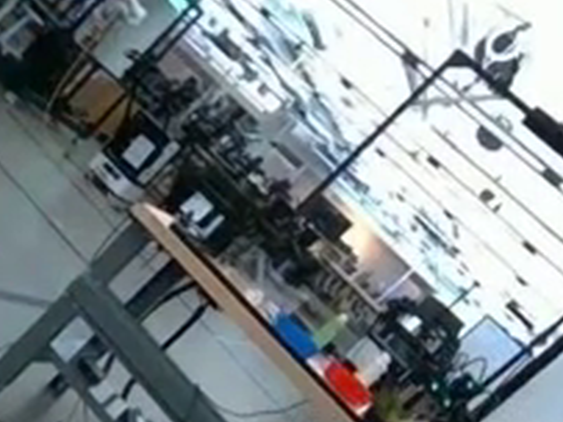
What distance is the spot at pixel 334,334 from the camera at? 286.7 centimeters
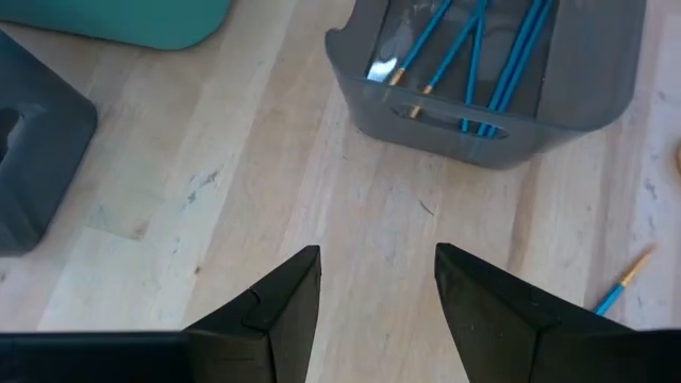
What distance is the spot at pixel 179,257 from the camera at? 22.7 centimeters
